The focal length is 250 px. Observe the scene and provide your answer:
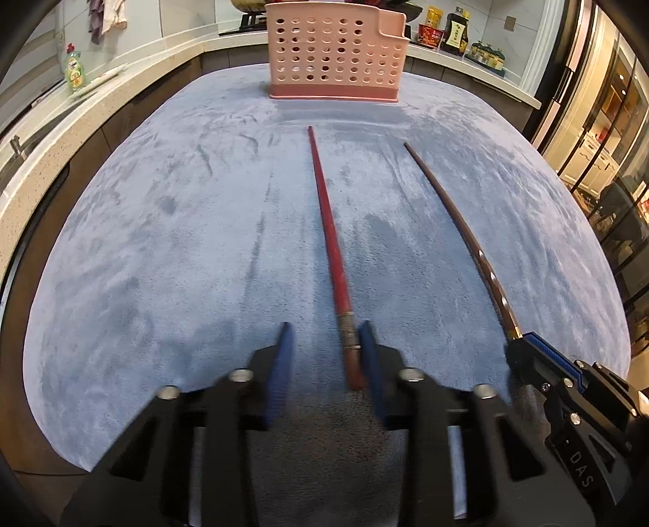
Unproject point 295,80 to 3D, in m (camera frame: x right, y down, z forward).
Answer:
(-0.039, -0.242, 0.265)

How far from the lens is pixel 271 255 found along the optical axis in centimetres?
14.9

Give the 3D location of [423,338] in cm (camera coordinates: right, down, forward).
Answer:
(5.4, 4.1, 12.5)

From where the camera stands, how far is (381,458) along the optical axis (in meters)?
0.091

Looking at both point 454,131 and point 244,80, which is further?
point 244,80

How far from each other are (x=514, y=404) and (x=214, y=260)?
208mm

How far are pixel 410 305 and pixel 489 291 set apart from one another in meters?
0.064

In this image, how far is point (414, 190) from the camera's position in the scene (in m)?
0.189

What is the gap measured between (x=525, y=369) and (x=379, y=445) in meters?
0.092

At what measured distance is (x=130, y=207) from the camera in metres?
0.165

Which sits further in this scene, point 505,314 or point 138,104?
point 138,104

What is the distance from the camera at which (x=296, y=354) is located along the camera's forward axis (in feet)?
0.389

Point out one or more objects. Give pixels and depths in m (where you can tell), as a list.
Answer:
- brown chopstick [463,228]: 0.170 m
- blue cloth [162,243]: 0.148 m
- stone counter [61,121]
- green soap bottle [75,69]
- pink perforated holder [335,52]: 0.230 m
- red chopstick [327,227]: 0.161 m

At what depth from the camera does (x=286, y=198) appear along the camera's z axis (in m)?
0.175

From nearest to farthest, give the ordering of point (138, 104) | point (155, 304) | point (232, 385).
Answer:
point (232, 385) < point (155, 304) < point (138, 104)

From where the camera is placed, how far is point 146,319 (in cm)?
11.9

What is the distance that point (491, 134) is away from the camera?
287mm

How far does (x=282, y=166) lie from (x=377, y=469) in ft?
0.717
